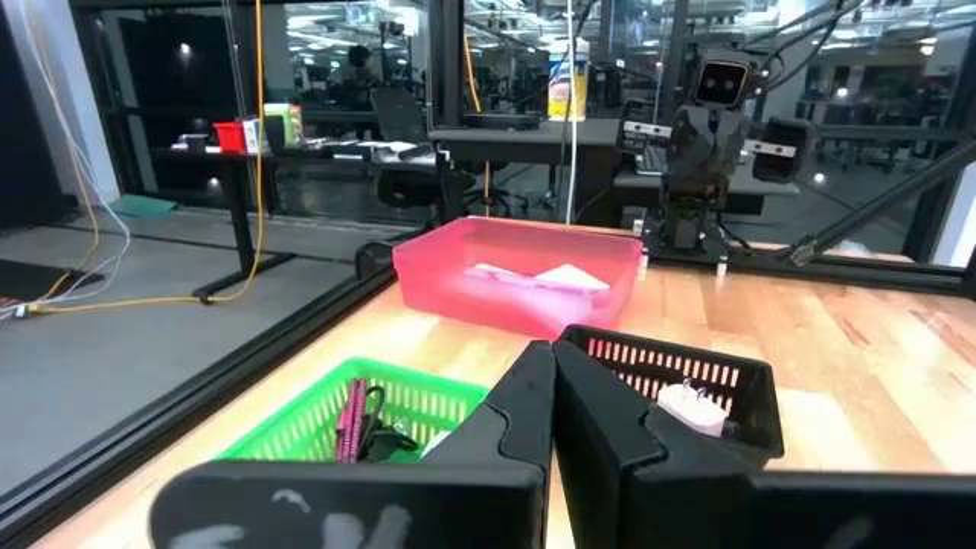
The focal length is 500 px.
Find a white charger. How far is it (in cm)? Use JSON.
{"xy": [682, 401], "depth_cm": 33.1}
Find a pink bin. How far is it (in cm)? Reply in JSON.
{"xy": [526, 305], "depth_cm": 50.0}
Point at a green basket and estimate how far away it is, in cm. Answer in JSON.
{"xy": [432, 401], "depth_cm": 33.7}
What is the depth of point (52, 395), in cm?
179.3
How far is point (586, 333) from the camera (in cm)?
41.4
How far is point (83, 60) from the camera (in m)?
3.85
